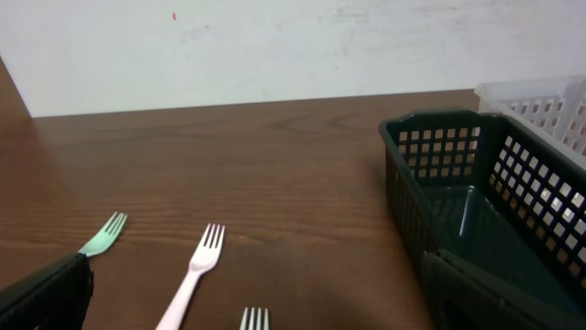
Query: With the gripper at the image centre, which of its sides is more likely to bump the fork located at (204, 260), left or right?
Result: Left
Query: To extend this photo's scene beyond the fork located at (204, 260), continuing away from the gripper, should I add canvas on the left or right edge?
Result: Left
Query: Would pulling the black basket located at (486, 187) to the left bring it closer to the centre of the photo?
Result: Yes
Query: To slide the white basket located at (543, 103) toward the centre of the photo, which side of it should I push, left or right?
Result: Right
